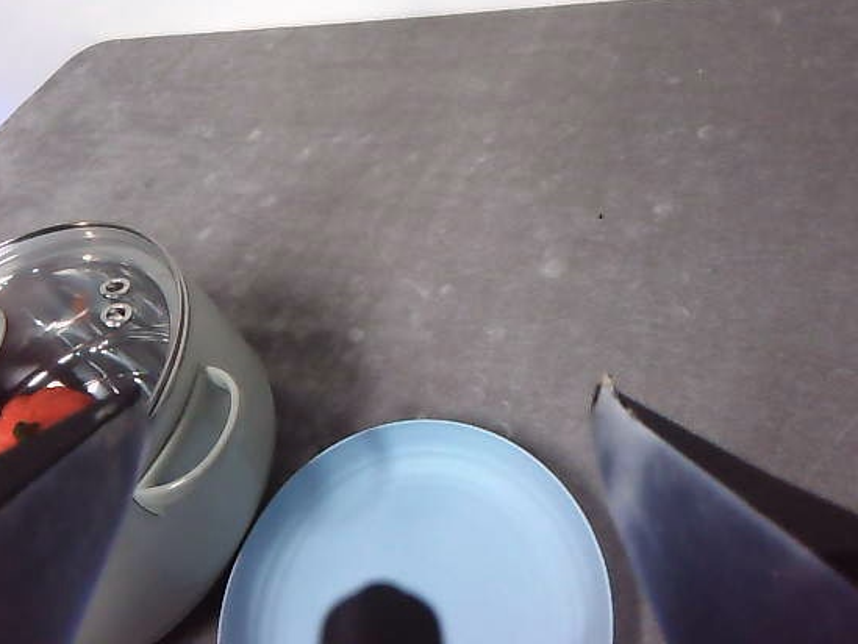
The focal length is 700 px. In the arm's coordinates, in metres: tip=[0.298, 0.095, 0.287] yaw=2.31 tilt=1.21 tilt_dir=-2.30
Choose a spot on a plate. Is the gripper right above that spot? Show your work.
Plate: at (419, 535)
Going straight down, the gripper lands: below the picture
Offset right in the picture ≈ -0.040 m
Offset up in the picture ≈ 0.106 m
Picture right, in the arm's axes = (cos(yaw), sin(yaw)) = (cos(2.31), sin(2.31)) = (-0.674, 0.739)
Picture up, in the arm's axes = (-sin(yaw), cos(yaw)) = (-0.739, -0.674)
Move = offset right × picture right + offset up × picture up = -0.040 × (-0.674, 0.739) + 0.106 × (-0.739, -0.674) = (-0.051, -0.101) m
Target = tip + move = (0.298, 0.095) + (-0.051, -0.101) = (0.247, -0.006) m
Distance to move = √((-0.051)² + (-0.101)²) = 0.113 m
Lined up (within 0.02 m)? 0.113 ≥ 0.02, so no
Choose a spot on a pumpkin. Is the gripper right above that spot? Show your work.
Pumpkin: at (22, 418)
Going straight down, the gripper lands: below the picture
Offset right in the picture ≈ -0.247 m
Offset up in the picture ≈ 0.155 m
Picture right, in the arm's axes = (cos(yaw), sin(yaw)) = (cos(2.31), sin(2.31)) = (-0.674, 0.739)
Picture up, in the arm's axes = (-sin(yaw), cos(yaw)) = (-0.739, -0.674)
Move = offset right × picture right + offset up × picture up = -0.247 × (-0.674, 0.739) + 0.155 × (-0.739, -0.674) = (0.052, -0.287) m
Target = tip + move = (0.298, 0.095) + (0.052, -0.287) = (0.350, -0.192) m
Distance to move = √(0.052² + (-0.287)²) = 0.292 m
Lined up (within 0.02 m)? 0.292 ≥ 0.02, so no
